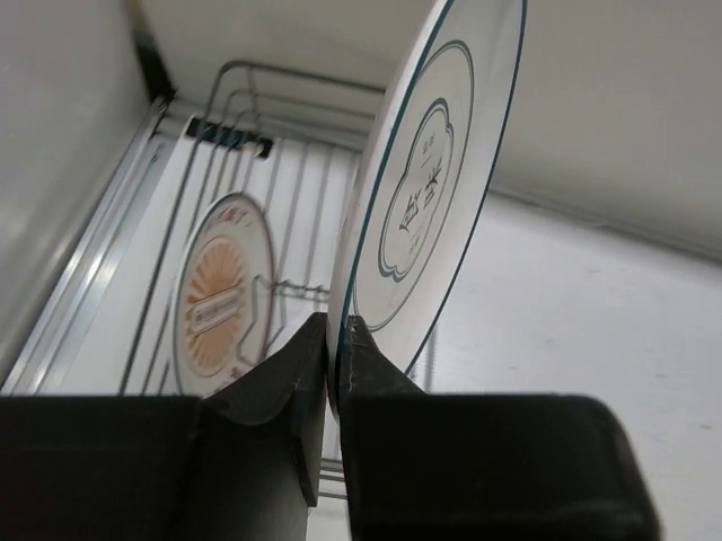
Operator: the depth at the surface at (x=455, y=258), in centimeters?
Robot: 23.1cm
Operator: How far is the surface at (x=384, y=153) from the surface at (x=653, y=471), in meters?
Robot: 0.576m
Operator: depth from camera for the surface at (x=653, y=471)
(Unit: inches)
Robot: 19.5in
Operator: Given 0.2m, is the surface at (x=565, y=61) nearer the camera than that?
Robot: No
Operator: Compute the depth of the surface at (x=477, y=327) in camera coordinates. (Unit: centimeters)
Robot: 52.5cm
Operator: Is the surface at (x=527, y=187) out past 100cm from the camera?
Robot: No
